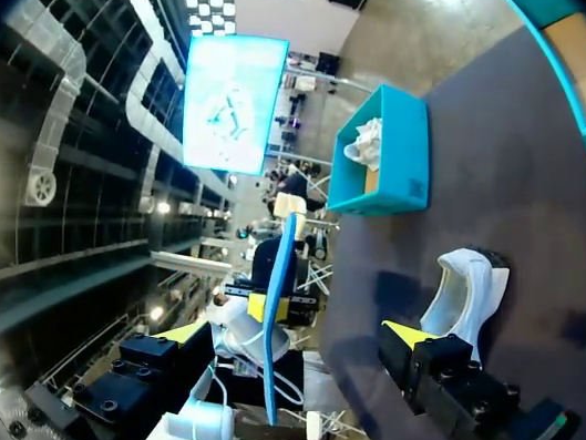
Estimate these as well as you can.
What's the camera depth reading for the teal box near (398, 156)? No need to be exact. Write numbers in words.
Forty-seven centimetres.
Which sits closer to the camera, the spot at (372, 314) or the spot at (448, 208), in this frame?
The spot at (448, 208).
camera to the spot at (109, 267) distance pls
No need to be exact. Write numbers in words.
Four hundred centimetres.
